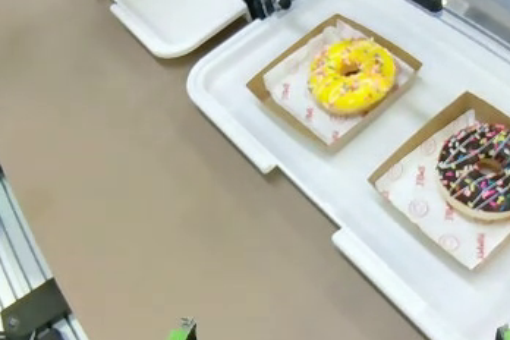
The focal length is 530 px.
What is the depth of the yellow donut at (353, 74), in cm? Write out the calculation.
Actual size: about 9.0 cm
Edge pixels: (309, 76), (394, 76)
Apparent size = 394 - 309 = 85 px
Distance from the camera = focal length * actual size / apparent size = 530 * 9.0 / 85 = 56.1 cm
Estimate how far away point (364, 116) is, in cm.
54.0
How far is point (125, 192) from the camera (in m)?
0.562
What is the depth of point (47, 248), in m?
0.547
